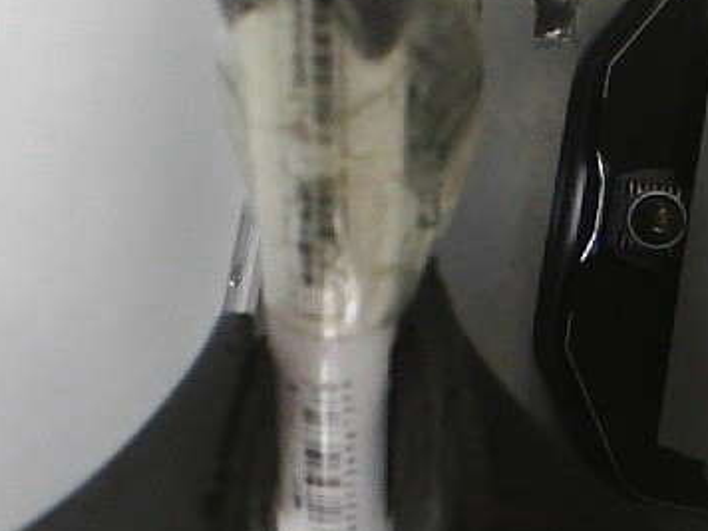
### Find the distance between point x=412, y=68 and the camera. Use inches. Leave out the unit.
3.7

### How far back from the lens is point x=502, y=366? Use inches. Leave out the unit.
38.6

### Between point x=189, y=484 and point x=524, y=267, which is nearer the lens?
point x=189, y=484

